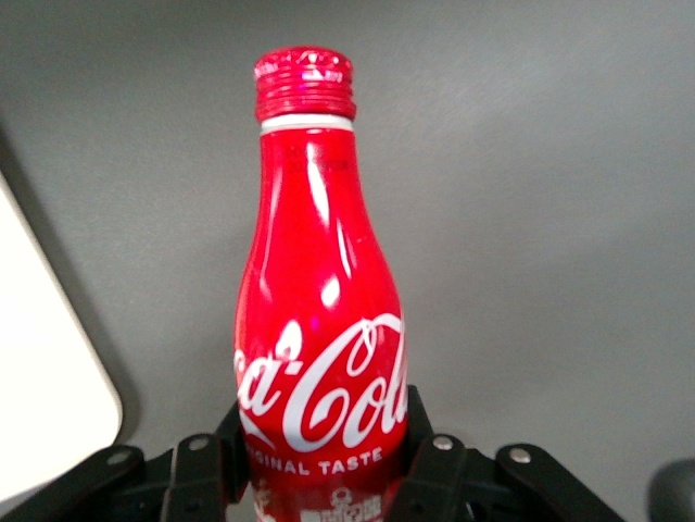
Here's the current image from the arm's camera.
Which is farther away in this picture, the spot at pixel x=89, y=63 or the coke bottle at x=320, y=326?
spot at pixel x=89, y=63
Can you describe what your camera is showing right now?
A red Coca-Cola bottle with a red screw cap stands out against a plain grey surface, with black gripper fingers on either side of its lower part. A bright white object with a rounded corner comes in from the left edge, and a dark rounded shape is partly visible at the lower right.
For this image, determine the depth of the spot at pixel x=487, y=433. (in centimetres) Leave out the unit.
30
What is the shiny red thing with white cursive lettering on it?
A Coca-Cola bottle
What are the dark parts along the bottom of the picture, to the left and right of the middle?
They look like the black jointed fingers of my gripper, with metal screws in them.
